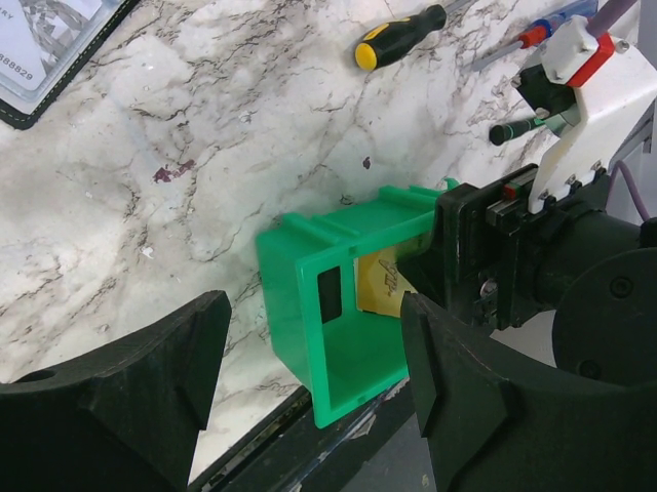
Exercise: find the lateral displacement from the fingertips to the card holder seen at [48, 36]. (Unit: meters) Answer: left by 0.120 m
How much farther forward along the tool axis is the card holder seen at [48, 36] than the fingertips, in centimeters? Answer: approximately 10.7 cm
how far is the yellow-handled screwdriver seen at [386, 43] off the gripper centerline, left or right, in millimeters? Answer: right by 43 mm
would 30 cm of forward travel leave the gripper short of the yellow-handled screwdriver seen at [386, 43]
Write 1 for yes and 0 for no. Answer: 0
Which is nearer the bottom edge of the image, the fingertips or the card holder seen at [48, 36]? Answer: the fingertips
